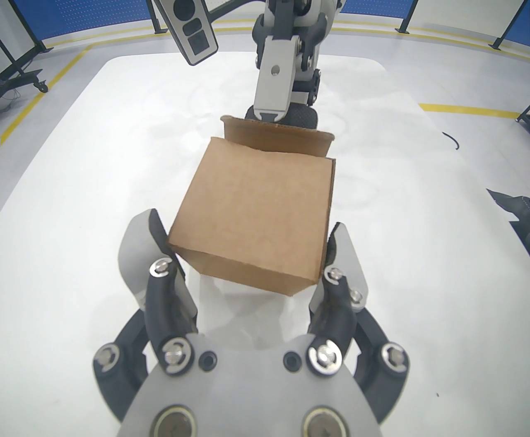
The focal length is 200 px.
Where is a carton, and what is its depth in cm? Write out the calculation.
Position in the image: (257, 215)
Endpoints: (181, 203), (327, 230)
Apparent size = sqrt((327 - 181)**2 + (230 - 203)**2) = 148 px
Actual size ~ 7.8 cm
Distance = focal length * actual size / apparent size = 200 * 7.8 / 148 = 10.5 cm
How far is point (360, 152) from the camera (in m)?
0.258
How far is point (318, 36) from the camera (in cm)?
11.9
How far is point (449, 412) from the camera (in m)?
0.121
